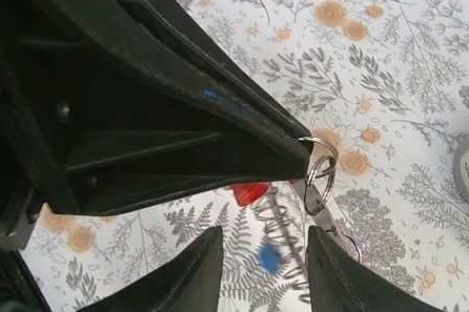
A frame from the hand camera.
Q: find the forward offset of the blue tag near (268, 256) from the fingertips along the tool axis
Give it in millimetres.
A: I'd say 136 mm.
